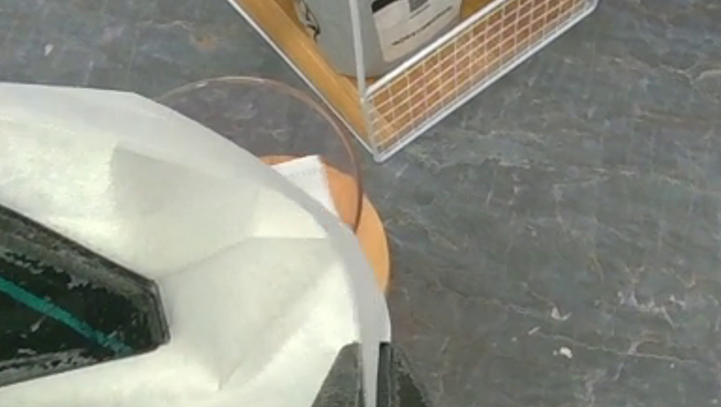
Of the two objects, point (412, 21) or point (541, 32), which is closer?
point (412, 21)

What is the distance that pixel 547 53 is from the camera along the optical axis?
1.914ft

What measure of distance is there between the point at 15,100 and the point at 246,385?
0.063 metres

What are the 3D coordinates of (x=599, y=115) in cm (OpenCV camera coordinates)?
(16.4, -6.0, 55.5)

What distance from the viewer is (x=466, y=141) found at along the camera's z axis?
0.560 metres

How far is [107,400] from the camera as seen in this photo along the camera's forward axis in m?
0.148

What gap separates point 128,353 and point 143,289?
0.013m

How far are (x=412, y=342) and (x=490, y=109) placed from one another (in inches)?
6.94

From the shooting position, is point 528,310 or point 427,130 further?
point 427,130

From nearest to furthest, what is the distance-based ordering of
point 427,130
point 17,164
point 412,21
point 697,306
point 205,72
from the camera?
point 17,164 < point 697,306 < point 412,21 < point 427,130 < point 205,72

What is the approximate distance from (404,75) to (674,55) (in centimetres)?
20.5

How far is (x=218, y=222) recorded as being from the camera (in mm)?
145

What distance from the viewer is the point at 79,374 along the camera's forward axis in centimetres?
14.7

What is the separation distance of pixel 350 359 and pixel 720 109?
0.487 meters

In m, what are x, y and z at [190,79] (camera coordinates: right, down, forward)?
(-0.126, -0.091, 0.615)

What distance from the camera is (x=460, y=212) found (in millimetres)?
536

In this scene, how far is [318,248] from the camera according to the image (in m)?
0.149

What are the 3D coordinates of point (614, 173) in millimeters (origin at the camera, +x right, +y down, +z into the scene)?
(169, -19, 534)

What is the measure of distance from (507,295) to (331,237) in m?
0.373

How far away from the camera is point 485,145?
55.7cm

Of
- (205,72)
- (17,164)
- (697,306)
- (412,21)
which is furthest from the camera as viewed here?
(205,72)

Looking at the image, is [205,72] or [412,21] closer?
[412,21]

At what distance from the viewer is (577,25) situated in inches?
23.27
